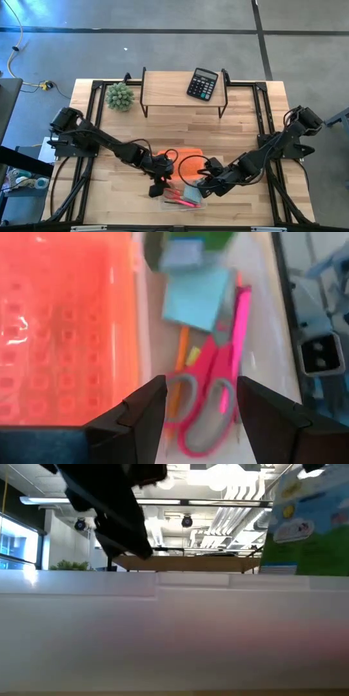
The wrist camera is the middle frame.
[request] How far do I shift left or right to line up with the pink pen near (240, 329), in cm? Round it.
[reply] Right: 4 centimetres.
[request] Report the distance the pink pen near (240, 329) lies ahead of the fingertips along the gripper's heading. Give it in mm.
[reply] 103 millimetres.
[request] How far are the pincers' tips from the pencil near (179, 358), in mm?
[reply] 79 millimetres.
